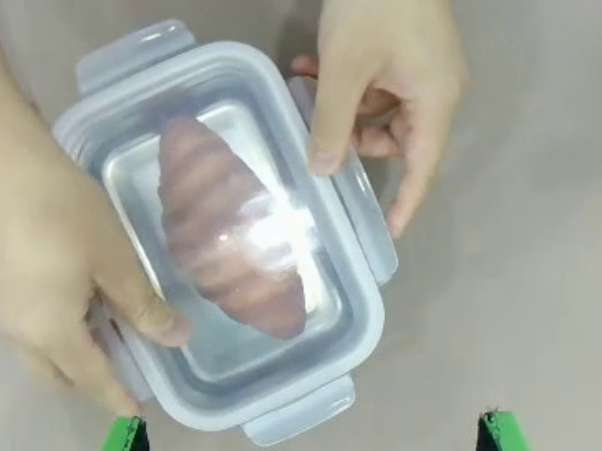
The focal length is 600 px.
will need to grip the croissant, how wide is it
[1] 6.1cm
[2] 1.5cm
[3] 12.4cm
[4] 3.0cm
[1]
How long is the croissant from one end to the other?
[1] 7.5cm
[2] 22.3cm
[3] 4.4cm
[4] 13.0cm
[4]
